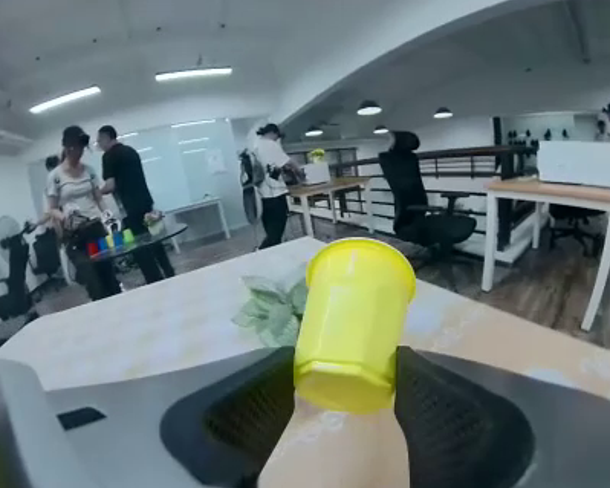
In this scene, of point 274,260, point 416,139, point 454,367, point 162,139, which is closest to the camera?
point 454,367

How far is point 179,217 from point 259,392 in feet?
16.30

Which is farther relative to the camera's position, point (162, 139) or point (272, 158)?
point (162, 139)

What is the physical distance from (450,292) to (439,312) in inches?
2.01

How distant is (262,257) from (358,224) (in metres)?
2.90

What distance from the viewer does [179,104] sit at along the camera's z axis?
4.00 meters

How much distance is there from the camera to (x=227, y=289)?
42.6 cm

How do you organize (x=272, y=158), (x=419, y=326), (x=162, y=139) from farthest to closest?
(x=162, y=139), (x=272, y=158), (x=419, y=326)

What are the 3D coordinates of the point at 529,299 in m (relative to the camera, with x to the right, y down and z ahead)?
(1.477, 0.390, 1.095)

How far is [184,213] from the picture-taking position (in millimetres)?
4371

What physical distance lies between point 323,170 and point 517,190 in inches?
83.91

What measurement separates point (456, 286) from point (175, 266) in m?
3.60

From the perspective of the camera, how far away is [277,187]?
2.49 m

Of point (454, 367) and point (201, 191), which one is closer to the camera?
point (454, 367)

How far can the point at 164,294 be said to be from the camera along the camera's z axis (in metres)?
0.45

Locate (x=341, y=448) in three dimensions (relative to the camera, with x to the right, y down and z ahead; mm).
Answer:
(21, 148, 135)

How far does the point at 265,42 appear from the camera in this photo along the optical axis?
11.992 feet

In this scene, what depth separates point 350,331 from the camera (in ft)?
0.32

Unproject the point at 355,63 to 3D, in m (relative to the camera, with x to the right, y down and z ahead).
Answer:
(0.566, -2.296, 2.429)

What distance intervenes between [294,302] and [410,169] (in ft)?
5.82

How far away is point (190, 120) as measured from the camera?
418.2 centimetres

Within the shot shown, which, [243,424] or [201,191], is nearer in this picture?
[243,424]

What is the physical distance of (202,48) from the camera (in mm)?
3459
